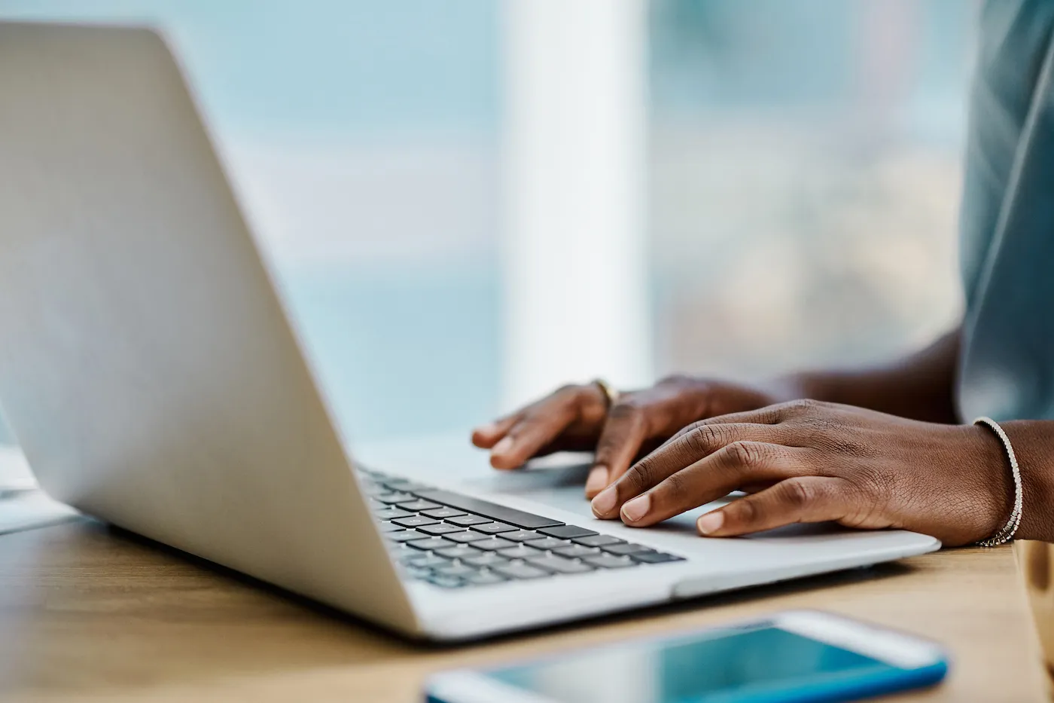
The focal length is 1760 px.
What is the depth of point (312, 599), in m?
0.585
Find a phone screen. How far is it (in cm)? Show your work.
Position in the image: (693, 668)
Edge pixels: (487, 674), (895, 668)
Size in pixels = sqrt((895 - 487)^2 + (674 - 668)^2) = 408 px
Physical size: about 11.4 cm
Distance = focal length * physical size / size in pixels = 1760 * 11.4 / 408 = 49.2 cm
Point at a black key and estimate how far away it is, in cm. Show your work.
Position in the image: (489, 510)
Edge pixels: (418, 491), (562, 524)
Size in pixels = sqrt((562 - 418)^2 + (524 - 491)^2) = 148 px
Physical size: about 5.7 cm
Distance = focal length * physical size / size in pixels = 1760 * 5.7 / 148 = 67.8 cm
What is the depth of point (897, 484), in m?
0.650
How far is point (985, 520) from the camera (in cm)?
66.5
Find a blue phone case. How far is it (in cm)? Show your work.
Position in the image: (818, 689)
Edge pixels: (430, 702), (945, 673)
Size in pixels = sqrt((945 - 430)^2 + (702 - 673)^2) = 516 px
Physical size: about 14.2 cm
Distance = focal length * physical size / size in pixels = 1760 * 14.2 / 516 = 48.4 cm
